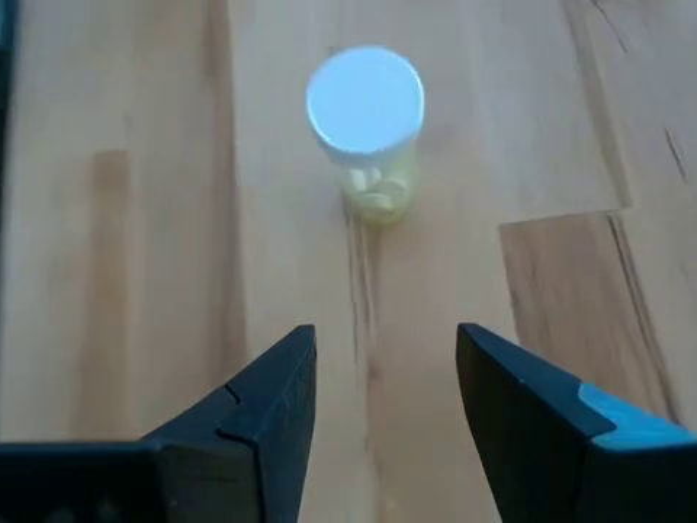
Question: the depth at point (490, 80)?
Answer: 16.6 cm

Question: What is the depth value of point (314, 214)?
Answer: 16.4 cm

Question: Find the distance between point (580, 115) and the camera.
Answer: 15.9 cm

